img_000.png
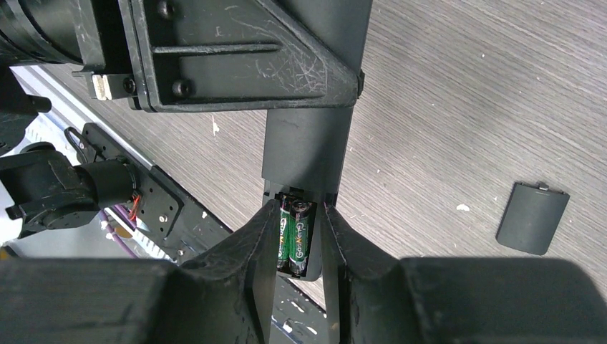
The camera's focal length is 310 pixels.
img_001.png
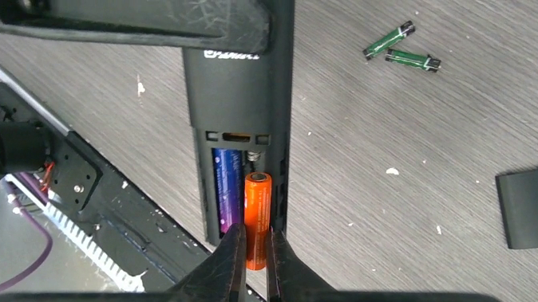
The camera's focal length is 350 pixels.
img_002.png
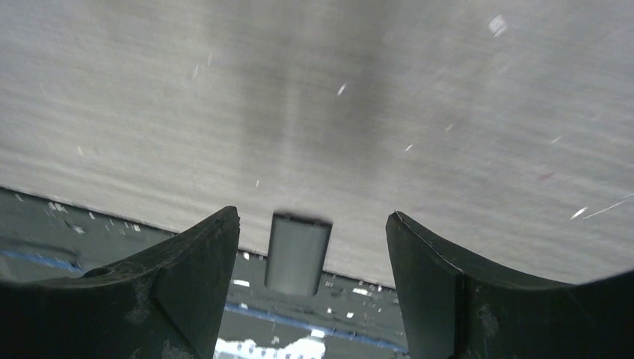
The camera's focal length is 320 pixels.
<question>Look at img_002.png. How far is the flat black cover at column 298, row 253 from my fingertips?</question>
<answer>81 millimetres.</answer>
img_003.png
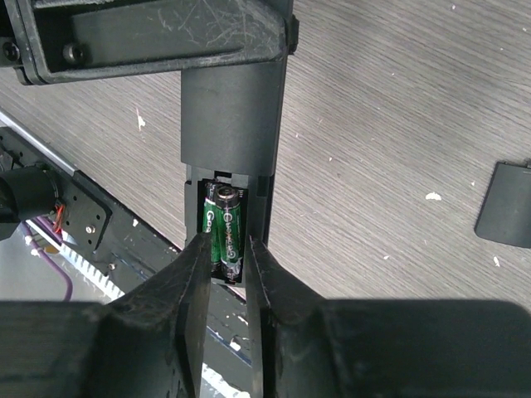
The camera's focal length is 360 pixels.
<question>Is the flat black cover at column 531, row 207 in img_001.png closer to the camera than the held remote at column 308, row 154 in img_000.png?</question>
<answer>No.</answer>
